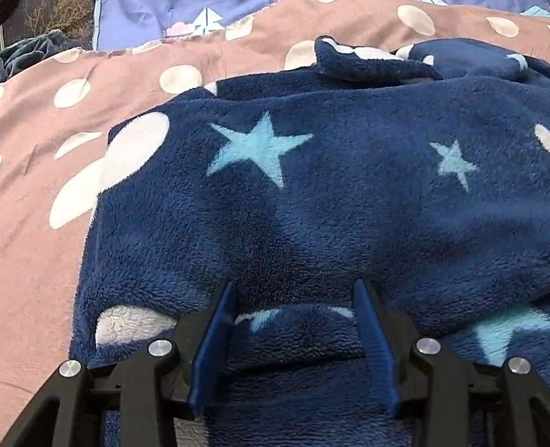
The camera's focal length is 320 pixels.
The z-distance from the camera to pixel (231, 139) is 16 cm.
From the lens, pixel (184, 342) is about 8 cm away.
In this image, the depth of pixel (389, 180) is roughly 12 cm.
Depth-wise, of pixel (113, 135) and pixel (213, 402), the nearer is pixel (213, 402).
